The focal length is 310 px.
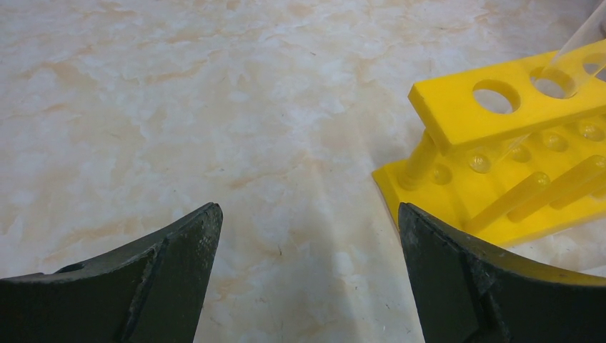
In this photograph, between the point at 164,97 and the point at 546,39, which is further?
the point at 546,39

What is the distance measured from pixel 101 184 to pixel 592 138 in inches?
14.30

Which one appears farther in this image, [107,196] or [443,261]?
[107,196]

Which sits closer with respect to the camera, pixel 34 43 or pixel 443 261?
pixel 443 261

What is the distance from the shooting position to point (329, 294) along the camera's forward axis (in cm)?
18.8

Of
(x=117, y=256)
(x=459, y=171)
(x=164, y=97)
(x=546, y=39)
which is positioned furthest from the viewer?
(x=546, y=39)

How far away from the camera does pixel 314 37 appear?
0.305 meters

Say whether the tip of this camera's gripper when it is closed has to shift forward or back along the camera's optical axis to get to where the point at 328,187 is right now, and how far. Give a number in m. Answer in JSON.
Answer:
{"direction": "forward", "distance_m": 0.074}

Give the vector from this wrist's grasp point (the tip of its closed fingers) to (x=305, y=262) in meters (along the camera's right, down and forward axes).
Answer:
(-0.002, 0.039, 0.049)

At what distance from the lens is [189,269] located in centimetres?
11.1

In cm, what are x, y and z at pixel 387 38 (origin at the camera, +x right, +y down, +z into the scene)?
(7.9, -13.1, 30.3)

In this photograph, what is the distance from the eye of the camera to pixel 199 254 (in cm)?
12.1

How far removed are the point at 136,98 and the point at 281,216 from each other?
169 millimetres

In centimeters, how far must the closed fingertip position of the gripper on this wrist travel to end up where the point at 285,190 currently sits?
7.5

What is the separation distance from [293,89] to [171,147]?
4.40 inches

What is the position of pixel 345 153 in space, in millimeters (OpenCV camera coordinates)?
(29, -13, 237)

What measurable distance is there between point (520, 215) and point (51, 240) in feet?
1.004

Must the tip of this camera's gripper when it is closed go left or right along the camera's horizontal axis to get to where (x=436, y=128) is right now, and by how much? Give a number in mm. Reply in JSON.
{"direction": "right", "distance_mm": 59}

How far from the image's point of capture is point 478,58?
11.39 inches

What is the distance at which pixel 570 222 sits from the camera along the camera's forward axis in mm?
200

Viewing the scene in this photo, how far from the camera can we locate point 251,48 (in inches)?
11.66

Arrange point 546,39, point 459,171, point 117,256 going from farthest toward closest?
point 546,39 > point 459,171 > point 117,256

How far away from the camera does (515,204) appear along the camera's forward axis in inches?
5.91

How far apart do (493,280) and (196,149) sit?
0.216 metres

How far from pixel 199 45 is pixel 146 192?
159mm

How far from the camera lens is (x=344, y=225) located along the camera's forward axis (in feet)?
0.688

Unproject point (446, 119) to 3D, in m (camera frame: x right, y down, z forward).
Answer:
(0.062, -0.023, 0.139)
